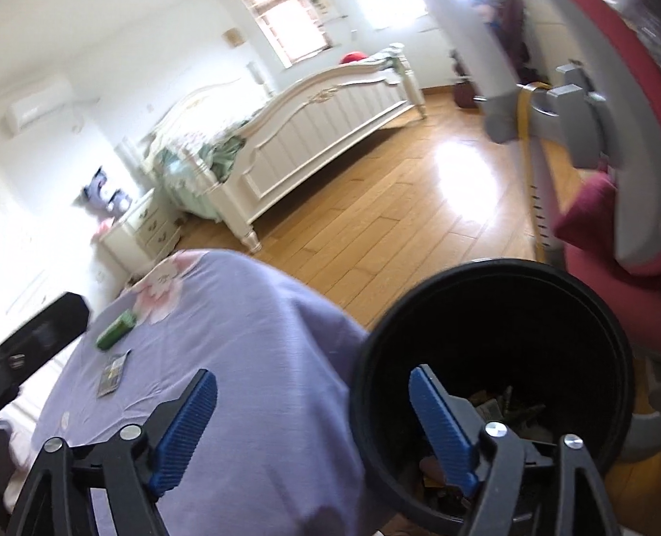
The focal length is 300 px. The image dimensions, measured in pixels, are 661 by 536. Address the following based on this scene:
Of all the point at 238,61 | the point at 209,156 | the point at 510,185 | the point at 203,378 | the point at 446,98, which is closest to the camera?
the point at 203,378

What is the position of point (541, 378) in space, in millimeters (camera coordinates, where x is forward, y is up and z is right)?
(297, -136, 281)

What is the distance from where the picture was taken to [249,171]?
5.007 feet

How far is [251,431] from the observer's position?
0.138 metres

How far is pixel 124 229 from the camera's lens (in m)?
2.121

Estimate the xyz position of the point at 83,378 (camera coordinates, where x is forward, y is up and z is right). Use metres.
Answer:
(0.309, -0.159, -0.374)

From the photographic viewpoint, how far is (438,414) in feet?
0.278

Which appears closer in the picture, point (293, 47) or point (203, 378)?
point (203, 378)

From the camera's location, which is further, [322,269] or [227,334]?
[322,269]

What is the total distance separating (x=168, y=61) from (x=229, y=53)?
796 mm

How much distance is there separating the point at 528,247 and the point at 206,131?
322.2cm

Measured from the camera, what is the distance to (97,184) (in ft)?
6.920

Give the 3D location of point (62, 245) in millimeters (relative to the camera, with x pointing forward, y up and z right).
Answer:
(1787, 265, -2303)

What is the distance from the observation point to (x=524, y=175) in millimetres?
383

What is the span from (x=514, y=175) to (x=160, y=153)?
10.725 ft

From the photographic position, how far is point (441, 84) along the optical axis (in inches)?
102.19

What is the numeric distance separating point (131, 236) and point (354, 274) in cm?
212.9

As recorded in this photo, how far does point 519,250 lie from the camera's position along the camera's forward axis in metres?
0.830

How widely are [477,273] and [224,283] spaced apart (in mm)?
264

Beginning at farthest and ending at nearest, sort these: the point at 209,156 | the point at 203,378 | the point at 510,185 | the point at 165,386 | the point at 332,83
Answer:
the point at 332,83, the point at 209,156, the point at 510,185, the point at 165,386, the point at 203,378

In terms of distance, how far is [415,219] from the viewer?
1197 millimetres

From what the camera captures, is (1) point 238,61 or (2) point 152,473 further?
(1) point 238,61

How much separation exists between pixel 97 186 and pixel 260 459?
3060 millimetres
